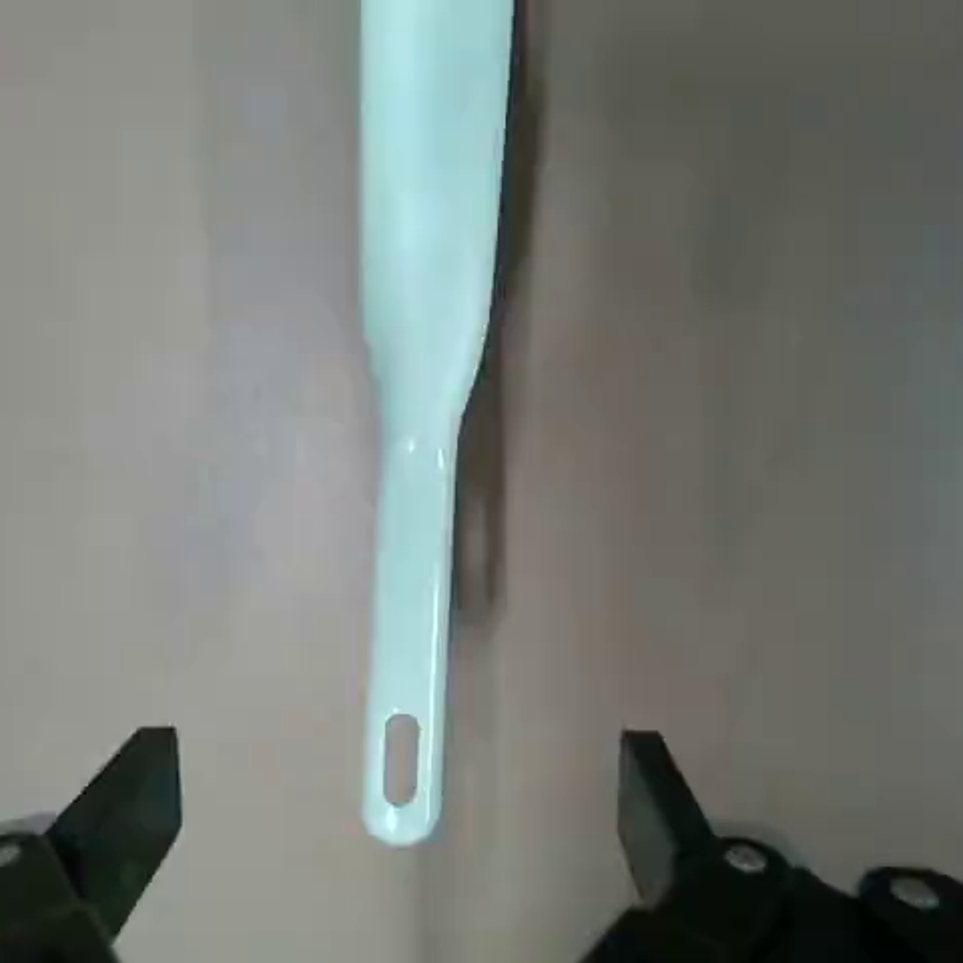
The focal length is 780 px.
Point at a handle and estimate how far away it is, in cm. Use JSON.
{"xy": [416, 486], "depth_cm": 22.5}
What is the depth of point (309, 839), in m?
0.328
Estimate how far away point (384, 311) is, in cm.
21.1
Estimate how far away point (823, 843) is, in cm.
31.8
